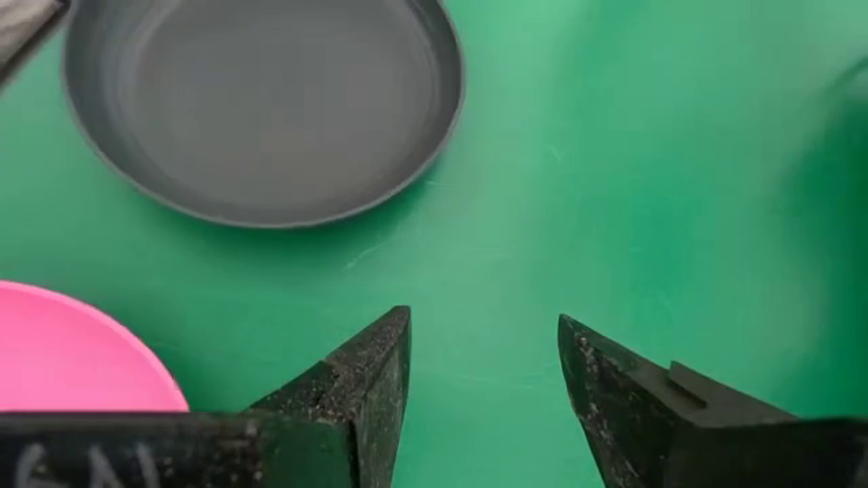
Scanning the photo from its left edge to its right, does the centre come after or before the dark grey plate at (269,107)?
After
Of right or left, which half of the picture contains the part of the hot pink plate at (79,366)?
Left
